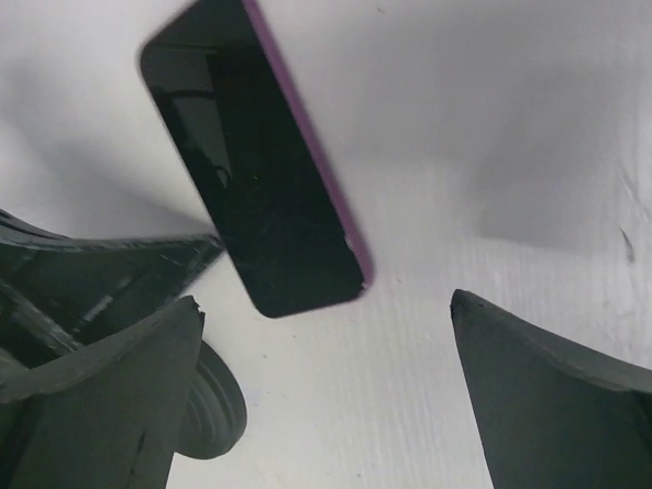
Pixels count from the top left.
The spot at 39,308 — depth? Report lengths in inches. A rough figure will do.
Somewhere near 8 inches.
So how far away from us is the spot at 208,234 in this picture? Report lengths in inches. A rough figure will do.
It's roughly 9 inches from the lens.
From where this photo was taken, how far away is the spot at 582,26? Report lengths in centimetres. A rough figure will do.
Somewhere near 13 centimetres.
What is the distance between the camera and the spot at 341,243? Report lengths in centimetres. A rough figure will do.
Its depth is about 20 centimetres.
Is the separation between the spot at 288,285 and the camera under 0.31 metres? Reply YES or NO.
YES
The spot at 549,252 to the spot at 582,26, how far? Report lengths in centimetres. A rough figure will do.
About 8 centimetres.
